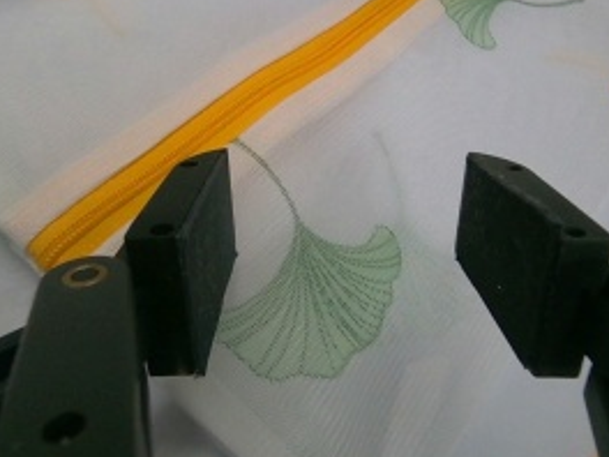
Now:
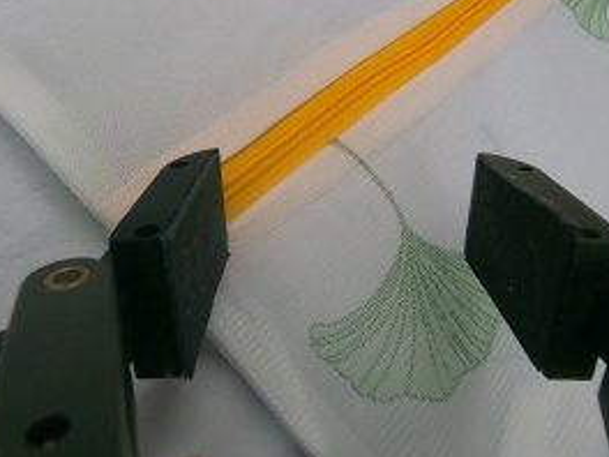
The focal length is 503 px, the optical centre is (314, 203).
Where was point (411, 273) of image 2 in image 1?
[304, 264]
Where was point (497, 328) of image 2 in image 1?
[386, 312]
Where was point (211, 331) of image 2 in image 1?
hidden
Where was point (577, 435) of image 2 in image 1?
[460, 401]
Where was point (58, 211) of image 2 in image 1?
out of view
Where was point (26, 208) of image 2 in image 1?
out of view
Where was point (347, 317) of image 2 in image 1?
[243, 307]
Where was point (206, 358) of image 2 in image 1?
hidden
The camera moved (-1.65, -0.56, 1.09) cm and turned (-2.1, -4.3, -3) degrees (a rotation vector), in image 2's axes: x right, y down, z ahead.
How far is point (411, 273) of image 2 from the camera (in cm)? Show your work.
Same point in image 1: (304, 264)
Lens distortion: small
Without the rotation = (304, 264) rotated by (2.1, 4.3, 3) degrees = (339, 246)
Shift in x = 339 - 411 = -72 px
Pixels from centre = 339 - 314 = 25 px
Depth = (focal length * move right - pixels from centre * move ahead) / shift = (503 * (-1.65) - 25 * 1.09) / (-72) = (-829.95 - 27.25) / (-72) = -857.2 / (-72) = 11.9 cm
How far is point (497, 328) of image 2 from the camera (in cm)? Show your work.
Same point in image 1: (386, 312)
Lens distortion: small
Without the rotation = (386, 312) rotated by (2.1, 4.3, 3) degrees = (419, 299)
Shift in x = 419 - 497 = -78 px
Pixels from centre = 419 - 314 = 105 px
Depth = (focal length * move right - pixels from centre * move ahead) / shift = (503 * (-1.65) - 105 * 1.09) / (-78) = (-829.95 - 114.45) / (-78) = -944.4 / (-78) = 12.1 cm
